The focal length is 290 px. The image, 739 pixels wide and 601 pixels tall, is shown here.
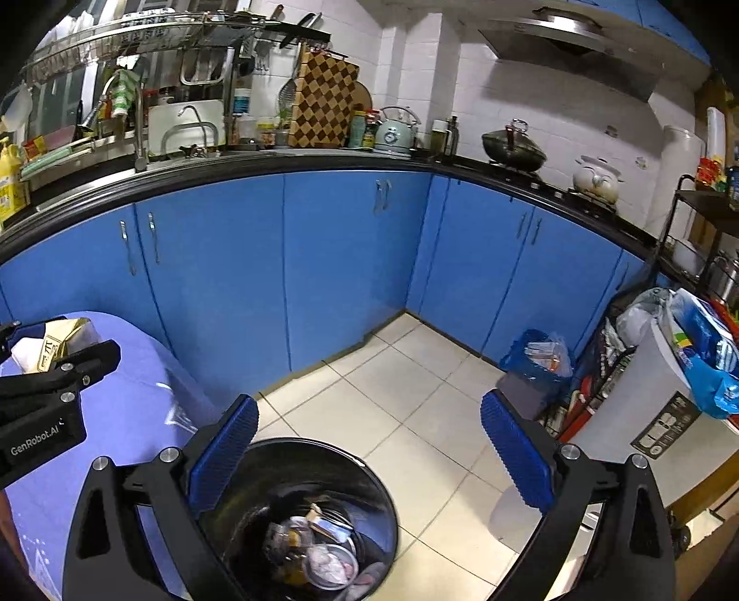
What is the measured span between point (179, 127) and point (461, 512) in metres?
1.498

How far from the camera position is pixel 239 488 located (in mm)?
307

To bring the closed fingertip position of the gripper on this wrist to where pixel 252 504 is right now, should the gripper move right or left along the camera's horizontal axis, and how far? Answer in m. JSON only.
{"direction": "left", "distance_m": 0.184}

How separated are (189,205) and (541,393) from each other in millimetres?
1150

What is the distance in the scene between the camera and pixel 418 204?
1.091m

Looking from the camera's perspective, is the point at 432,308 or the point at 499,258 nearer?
the point at 499,258

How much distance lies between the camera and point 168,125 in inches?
23.44

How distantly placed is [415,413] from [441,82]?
162.7 centimetres

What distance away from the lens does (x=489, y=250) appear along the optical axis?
102.9 cm

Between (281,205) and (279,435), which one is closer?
(281,205)

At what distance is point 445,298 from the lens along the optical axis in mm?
1263

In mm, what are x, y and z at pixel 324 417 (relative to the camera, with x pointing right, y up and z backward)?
(-152, -348, -905)

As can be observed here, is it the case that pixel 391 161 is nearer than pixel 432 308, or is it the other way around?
pixel 391 161

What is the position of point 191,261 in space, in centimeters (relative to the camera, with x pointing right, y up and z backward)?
(-39.2, 11.5, -53.3)

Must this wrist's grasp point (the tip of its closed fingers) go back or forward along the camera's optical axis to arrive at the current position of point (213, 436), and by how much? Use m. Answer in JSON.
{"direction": "back", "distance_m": 0.053}

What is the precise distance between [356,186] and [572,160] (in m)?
1.160

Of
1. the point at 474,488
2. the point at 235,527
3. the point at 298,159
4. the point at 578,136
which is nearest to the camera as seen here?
the point at 235,527

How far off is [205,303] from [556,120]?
170.6cm

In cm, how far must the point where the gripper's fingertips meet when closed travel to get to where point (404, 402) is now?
92.9

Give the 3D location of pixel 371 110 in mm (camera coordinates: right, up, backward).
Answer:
(10, 1050, -1202)

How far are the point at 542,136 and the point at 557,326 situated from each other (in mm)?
996

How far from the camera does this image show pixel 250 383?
0.848 metres

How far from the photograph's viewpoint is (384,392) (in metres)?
1.036

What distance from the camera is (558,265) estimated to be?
85.4 cm

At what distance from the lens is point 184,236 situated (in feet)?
1.614

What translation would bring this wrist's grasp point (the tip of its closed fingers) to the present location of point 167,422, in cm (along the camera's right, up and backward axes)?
(-19.9, -7.1, -8.4)

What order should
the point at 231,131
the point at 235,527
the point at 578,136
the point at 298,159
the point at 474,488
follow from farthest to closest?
the point at 578,136 > the point at 231,131 > the point at 474,488 > the point at 298,159 > the point at 235,527
